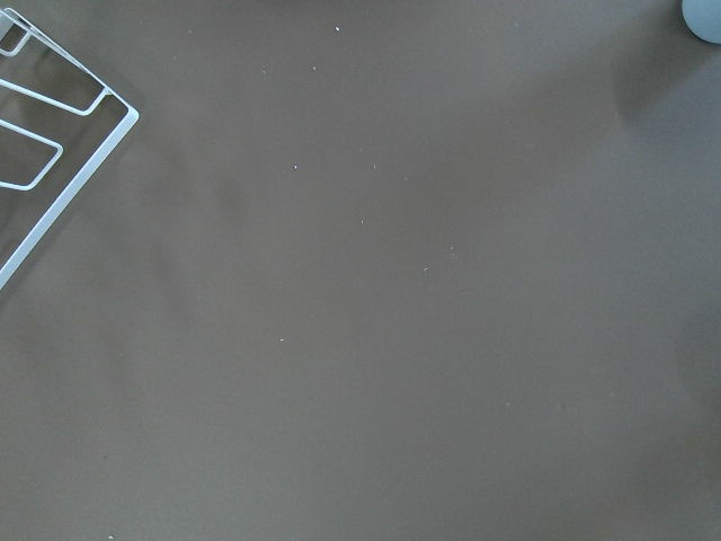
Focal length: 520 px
[request] How far away from the viewer does point <426, 417> sit? I need it in cm.
[reply] 39.5
[request] Depth to point <439, 44>, please. I need it in cm.
[reply] 40.0
[request] How far off is point <328, 260> from whoever took this picture? I need it in cm.
[reply] 40.0
